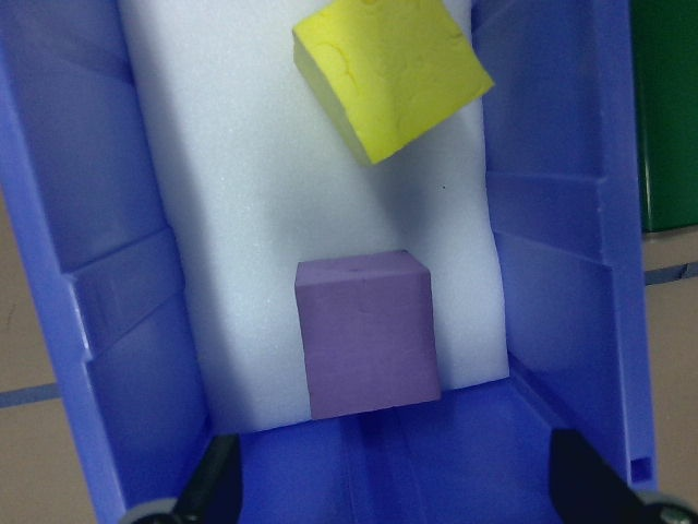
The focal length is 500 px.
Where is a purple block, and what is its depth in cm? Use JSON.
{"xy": [364, 306], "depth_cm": 21.4}
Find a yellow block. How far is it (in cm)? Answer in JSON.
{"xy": [390, 66], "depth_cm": 20.0}
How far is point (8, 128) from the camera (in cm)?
15.1
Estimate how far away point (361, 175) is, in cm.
26.7
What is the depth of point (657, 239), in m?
0.316
